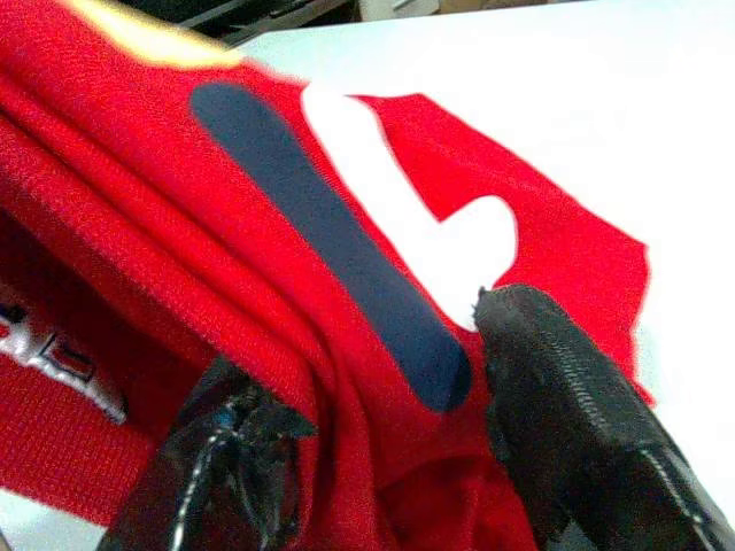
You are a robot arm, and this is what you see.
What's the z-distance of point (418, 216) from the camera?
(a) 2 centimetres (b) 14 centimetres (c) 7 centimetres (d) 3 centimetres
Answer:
(b)
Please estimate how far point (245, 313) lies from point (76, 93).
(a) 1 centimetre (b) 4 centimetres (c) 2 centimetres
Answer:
(b)
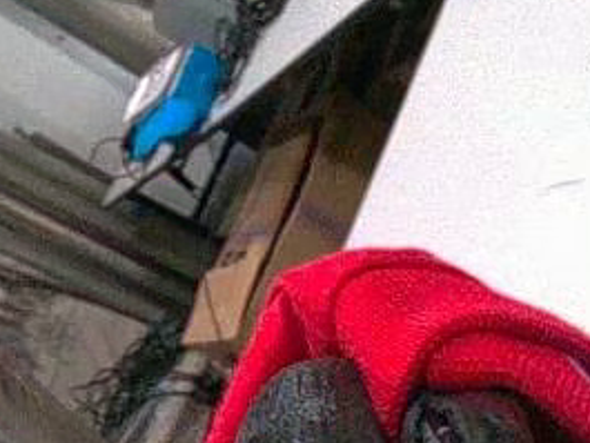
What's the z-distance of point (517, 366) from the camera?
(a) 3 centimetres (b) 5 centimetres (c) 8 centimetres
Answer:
(c)
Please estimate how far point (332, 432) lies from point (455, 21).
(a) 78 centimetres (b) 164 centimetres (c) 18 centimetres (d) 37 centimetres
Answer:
(a)
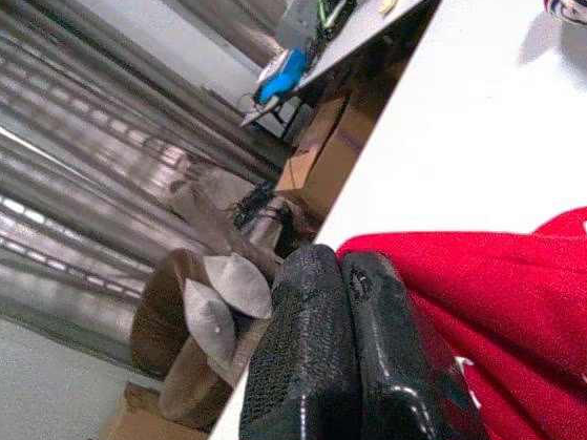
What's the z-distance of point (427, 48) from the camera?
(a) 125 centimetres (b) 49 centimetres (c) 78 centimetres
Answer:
(c)
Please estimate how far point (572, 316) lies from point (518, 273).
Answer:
1 centimetre
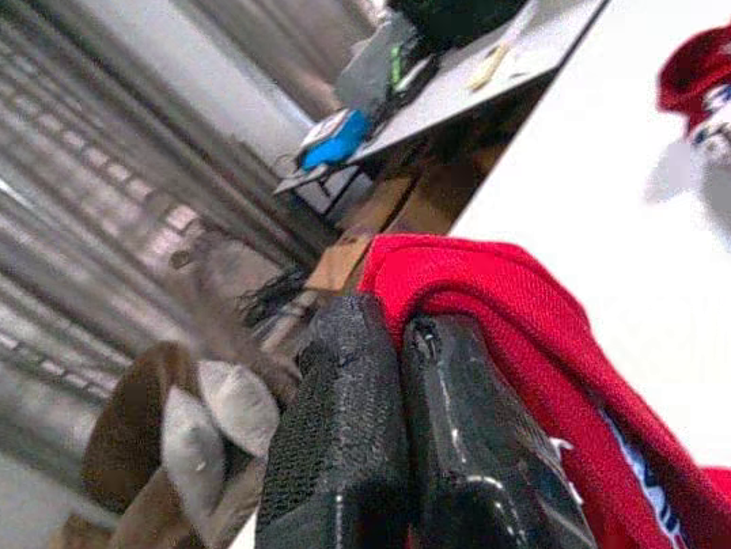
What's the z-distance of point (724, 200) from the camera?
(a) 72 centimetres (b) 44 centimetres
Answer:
(b)
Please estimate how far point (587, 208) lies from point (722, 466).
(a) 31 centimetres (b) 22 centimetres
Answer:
(a)
